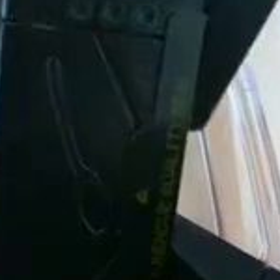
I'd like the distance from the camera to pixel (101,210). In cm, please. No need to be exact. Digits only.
8
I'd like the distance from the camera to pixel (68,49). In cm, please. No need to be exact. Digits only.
8
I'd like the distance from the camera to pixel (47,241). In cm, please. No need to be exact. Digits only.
8
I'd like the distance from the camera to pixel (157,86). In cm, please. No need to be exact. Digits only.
8
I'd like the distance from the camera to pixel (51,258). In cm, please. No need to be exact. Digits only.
8
